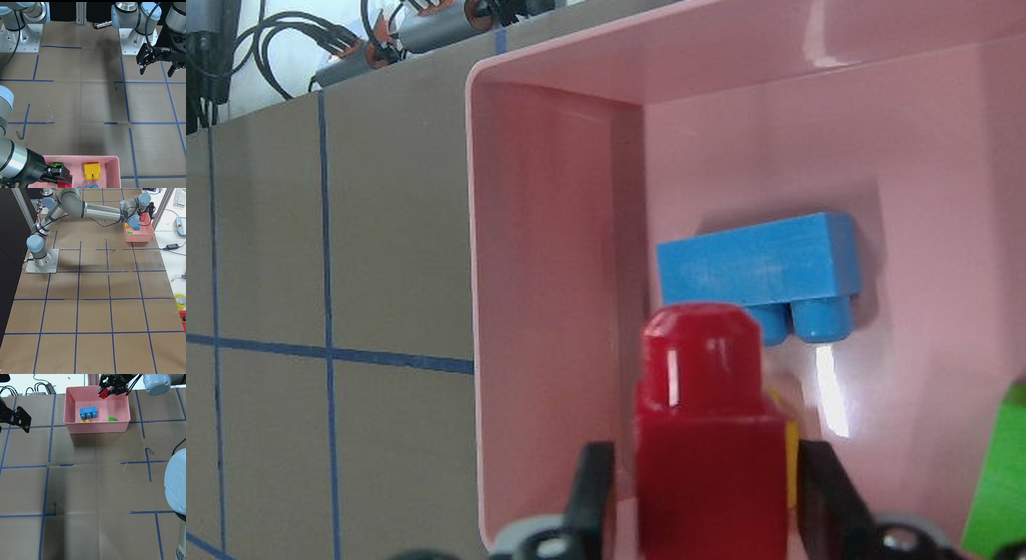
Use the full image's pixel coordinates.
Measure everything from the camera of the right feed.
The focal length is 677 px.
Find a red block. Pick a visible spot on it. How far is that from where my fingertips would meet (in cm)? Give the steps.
Where the fingertips would meet: at (704, 480), depth ≈ 16.0 cm
Red block: at (704, 425), depth ≈ 13.8 cm
Forward = object depth - fingertip depth = 13.8 - 16.0 = -2.2 cm
Right of the fingertips ≈ -0.2 cm
Down from the fingertips ≈ -1.9 cm
Distance = sqrt(forward^2 + right^2 + down^2) = sqrt((-2.2)^2 + (-0.2)^2 + (-1.9)^2) = 2.9 cm
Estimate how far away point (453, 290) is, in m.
0.509
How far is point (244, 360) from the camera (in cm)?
71.2
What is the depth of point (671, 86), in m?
0.359
